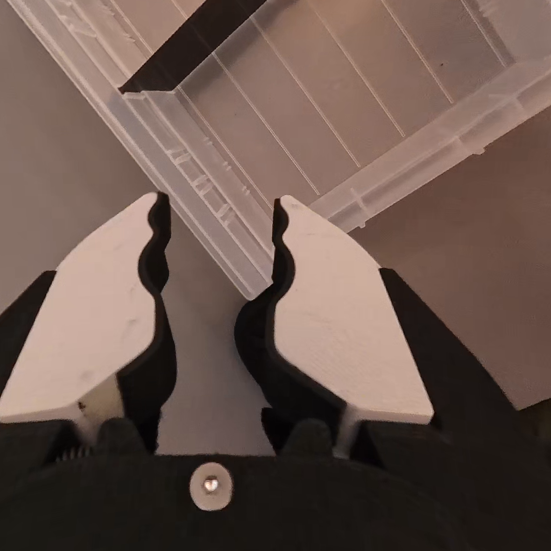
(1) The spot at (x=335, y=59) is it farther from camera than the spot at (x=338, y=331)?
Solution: Yep
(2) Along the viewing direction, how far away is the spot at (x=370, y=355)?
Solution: ~7.8cm
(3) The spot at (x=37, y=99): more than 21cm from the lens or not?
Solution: Yep
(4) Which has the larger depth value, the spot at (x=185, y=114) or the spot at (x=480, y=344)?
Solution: The spot at (x=480, y=344)
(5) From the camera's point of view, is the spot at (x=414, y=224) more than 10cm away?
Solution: Yep
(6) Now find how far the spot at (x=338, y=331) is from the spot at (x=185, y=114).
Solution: ~23.1cm
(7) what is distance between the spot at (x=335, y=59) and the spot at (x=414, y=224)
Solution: ~13.0cm
